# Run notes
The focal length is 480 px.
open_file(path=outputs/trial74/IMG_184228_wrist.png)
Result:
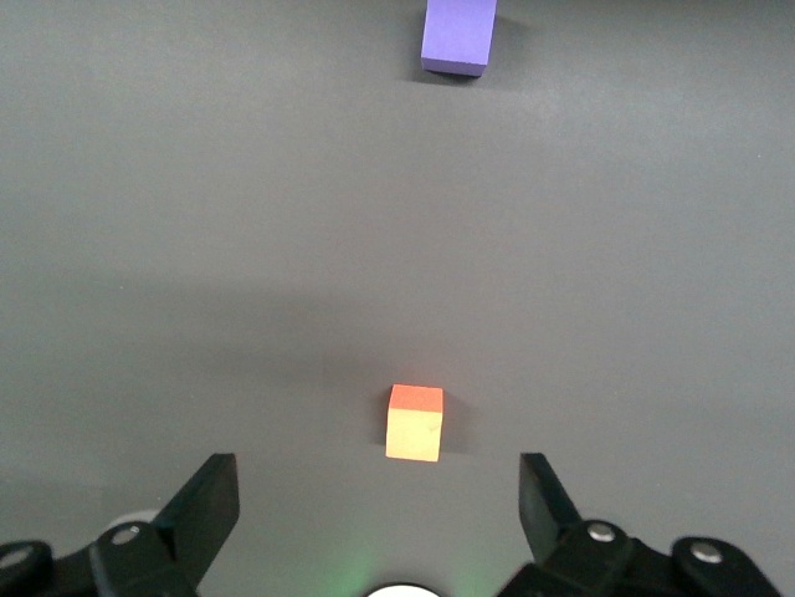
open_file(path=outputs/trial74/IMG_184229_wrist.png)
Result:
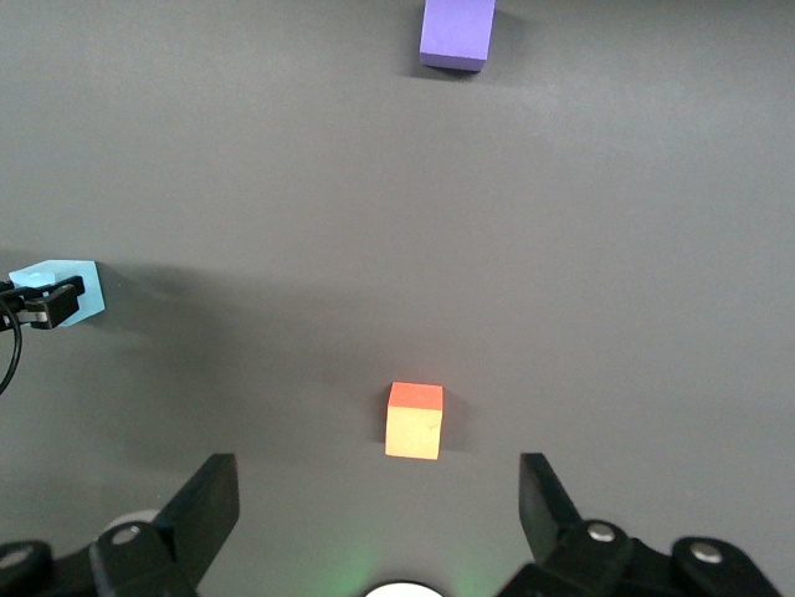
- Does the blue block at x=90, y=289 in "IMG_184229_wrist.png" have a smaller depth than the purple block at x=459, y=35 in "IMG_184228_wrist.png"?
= No.
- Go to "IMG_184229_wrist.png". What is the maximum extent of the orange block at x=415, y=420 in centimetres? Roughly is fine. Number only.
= 8
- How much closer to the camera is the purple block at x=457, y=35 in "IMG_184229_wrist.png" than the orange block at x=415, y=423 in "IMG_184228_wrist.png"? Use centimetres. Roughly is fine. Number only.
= 10
